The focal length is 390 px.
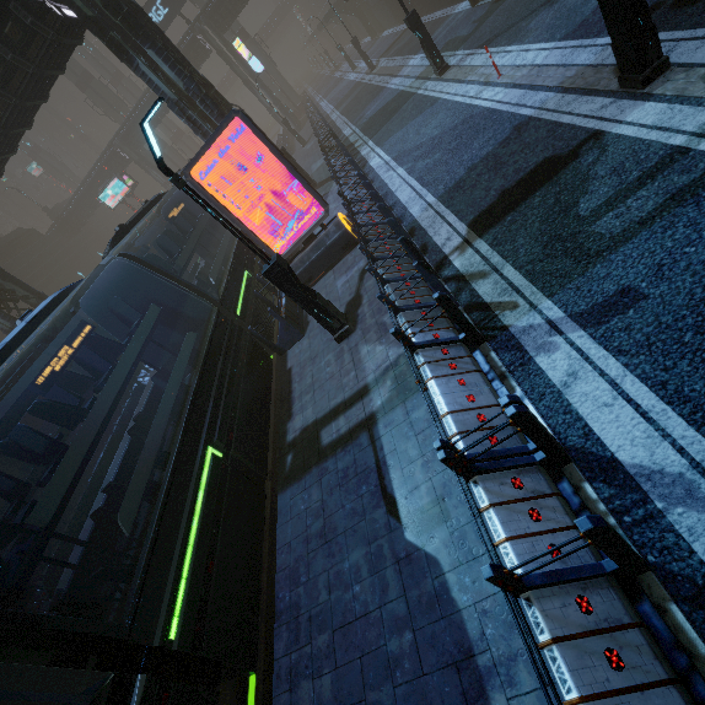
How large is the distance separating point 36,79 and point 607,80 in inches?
706

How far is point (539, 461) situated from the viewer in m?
4.25

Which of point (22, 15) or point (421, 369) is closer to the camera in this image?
point (421, 369)

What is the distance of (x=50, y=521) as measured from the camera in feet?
17.3

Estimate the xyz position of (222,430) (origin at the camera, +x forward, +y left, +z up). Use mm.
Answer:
(8043, 2671, -1622)

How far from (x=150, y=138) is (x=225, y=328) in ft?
15.9

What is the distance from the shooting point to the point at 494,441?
4.60 metres

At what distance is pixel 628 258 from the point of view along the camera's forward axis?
5466mm

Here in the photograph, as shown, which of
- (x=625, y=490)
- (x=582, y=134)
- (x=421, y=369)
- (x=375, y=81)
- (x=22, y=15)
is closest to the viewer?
(x=625, y=490)

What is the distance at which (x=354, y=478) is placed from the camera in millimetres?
6604

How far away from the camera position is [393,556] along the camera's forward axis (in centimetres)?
521

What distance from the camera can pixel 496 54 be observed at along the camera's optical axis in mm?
13965

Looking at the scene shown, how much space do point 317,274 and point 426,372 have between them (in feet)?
26.4

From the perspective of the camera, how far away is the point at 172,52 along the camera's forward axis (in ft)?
50.2

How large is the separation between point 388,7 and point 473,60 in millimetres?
27907

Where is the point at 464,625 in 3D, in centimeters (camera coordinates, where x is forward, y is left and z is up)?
(413, -121, -296)

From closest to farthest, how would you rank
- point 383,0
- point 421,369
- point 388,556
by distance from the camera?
point 388,556 → point 421,369 → point 383,0

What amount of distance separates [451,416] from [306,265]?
898 centimetres

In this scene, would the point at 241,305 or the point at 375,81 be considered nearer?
the point at 241,305

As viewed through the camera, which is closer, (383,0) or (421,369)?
(421,369)

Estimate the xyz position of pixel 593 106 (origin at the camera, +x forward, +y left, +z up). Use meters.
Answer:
(8.16, -4.89, 4.98)

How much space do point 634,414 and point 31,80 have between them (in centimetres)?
2024

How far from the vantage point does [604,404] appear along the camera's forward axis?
4.51 m
